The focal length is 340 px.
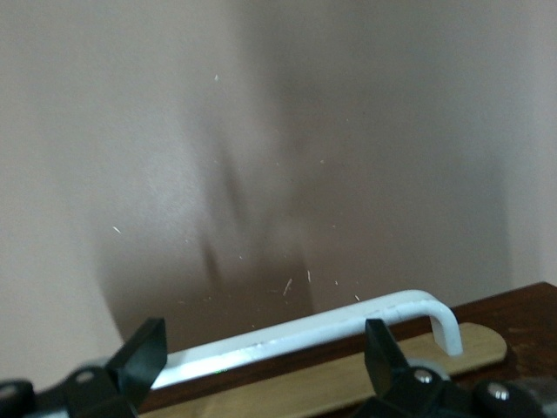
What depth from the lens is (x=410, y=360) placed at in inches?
6.24

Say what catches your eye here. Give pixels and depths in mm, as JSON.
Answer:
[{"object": "handle", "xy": [305, 335], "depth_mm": 149}]

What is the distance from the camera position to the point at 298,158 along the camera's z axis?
276 millimetres

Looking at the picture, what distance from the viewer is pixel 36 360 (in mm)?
292

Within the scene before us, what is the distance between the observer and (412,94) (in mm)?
274

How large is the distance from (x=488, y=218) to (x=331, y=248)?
0.146 metres

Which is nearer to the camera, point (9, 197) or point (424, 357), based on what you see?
point (424, 357)

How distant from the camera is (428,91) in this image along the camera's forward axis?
0.900 feet

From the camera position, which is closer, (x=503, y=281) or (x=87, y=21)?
(x=87, y=21)

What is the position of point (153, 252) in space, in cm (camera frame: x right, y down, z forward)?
(-10.7, 3.4, 28.1)

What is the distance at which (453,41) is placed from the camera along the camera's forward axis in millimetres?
268

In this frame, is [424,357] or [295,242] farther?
[295,242]

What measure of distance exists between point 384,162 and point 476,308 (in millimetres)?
135

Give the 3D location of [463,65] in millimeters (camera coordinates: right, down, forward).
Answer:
(149, -120, 272)

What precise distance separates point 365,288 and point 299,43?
214 millimetres

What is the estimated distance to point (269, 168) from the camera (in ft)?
0.904

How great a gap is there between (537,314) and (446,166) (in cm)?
14.3

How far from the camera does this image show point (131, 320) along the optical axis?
292 mm
